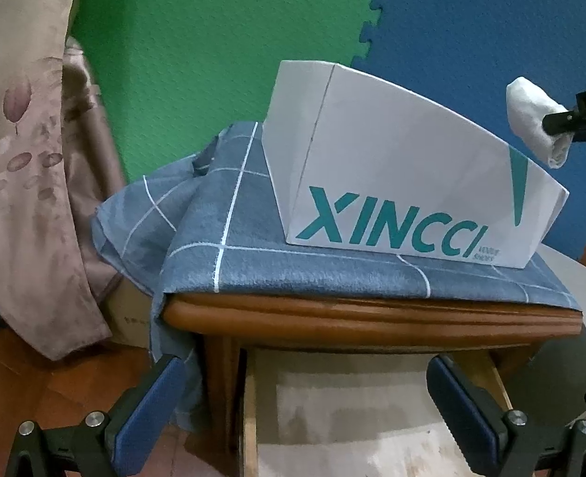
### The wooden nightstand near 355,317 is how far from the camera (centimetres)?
15.7 centimetres

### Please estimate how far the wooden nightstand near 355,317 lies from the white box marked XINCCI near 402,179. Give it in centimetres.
8.8 centimetres

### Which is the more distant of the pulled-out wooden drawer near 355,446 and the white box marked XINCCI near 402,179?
The pulled-out wooden drawer

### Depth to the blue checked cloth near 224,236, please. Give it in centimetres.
17.3 centimetres

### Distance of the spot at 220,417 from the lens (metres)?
0.287 metres

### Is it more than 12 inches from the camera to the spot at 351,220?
No

